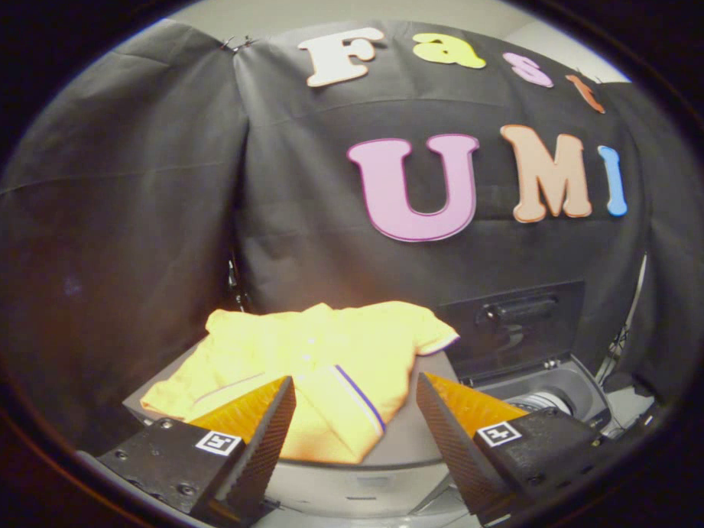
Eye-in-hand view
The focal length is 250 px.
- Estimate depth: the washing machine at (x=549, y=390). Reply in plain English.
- The depth is 347 millimeters.
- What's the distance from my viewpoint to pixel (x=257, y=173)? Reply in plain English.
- About 595 millimeters from the camera.
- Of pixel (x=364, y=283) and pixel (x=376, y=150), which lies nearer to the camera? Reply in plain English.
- The closer one is pixel (x=376, y=150).
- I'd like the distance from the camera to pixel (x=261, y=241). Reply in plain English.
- 644 millimeters, roughly.
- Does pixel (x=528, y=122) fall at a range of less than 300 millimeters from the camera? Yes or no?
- no
